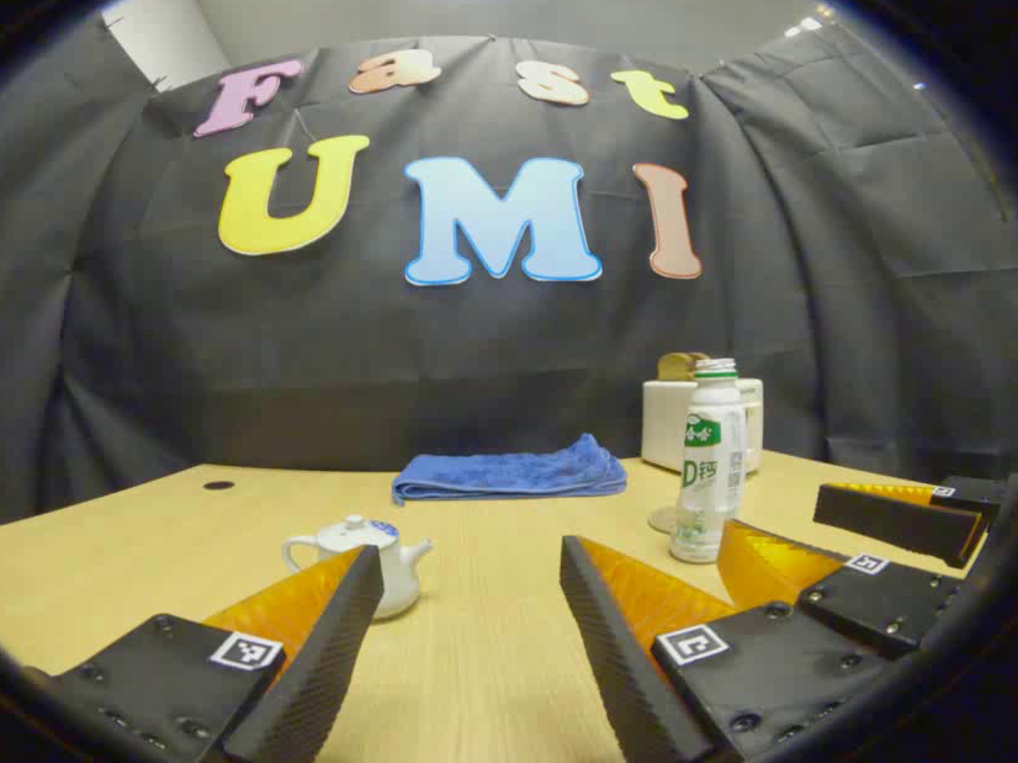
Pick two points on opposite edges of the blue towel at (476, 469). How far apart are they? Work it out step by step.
Real size ~ 36.1 cm
Edge pixels: (399, 473), (619, 463)
Size in pixels = sqrt((619 - 399)**2 + (473 - 463)**2) = 220 px
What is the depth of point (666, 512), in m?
0.427
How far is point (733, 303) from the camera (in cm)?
73.0
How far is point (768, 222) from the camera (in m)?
0.707
